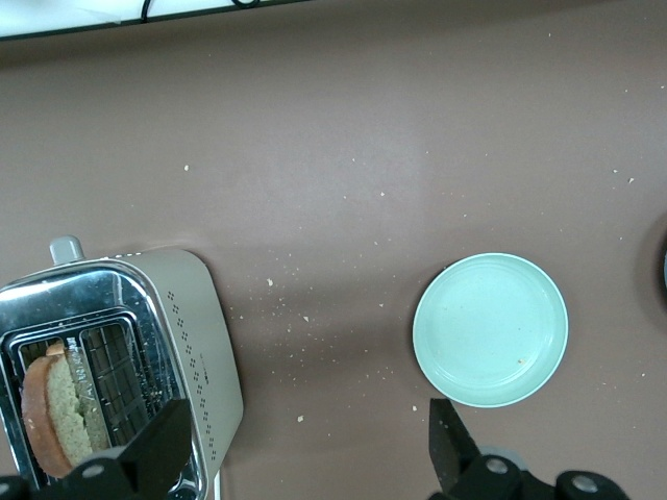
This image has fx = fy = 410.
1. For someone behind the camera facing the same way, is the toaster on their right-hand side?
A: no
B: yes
A
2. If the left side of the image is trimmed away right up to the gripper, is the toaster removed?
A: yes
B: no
A
